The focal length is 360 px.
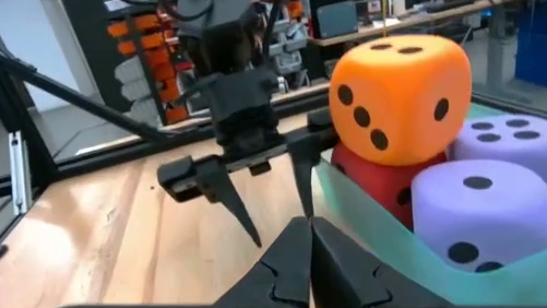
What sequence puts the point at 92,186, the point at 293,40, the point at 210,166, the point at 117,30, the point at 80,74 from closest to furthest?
the point at 210,166, the point at 92,186, the point at 293,40, the point at 117,30, the point at 80,74

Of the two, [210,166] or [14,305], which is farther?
[14,305]

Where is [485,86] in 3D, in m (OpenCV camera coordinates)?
(1.643, -0.519, 2.765)

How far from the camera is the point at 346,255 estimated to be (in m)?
0.08

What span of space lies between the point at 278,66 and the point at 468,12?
3.939 ft

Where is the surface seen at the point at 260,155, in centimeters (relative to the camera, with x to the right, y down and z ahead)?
(-1.2, 0.2, 33.3)

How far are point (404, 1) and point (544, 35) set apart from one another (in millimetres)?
1024

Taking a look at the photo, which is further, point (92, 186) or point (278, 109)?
point (278, 109)

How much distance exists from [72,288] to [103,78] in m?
3.60

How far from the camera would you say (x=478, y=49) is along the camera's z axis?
3.50 m

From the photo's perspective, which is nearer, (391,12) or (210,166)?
(210,166)

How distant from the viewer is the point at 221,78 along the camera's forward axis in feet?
0.97

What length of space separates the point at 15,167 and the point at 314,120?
21.41 inches

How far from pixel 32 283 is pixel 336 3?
2083mm

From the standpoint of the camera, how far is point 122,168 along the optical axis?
650 mm

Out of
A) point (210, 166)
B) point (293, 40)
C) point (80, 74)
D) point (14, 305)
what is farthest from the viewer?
point (80, 74)

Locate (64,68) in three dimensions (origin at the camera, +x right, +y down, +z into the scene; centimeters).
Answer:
(-273.5, -112.0, 466.4)

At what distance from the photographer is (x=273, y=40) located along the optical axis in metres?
2.18

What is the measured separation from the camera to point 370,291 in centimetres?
6.1

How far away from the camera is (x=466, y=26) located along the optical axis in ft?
11.88

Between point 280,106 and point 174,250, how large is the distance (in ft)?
1.36

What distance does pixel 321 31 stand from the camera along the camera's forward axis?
6.960ft

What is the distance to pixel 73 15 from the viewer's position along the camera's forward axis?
3367mm
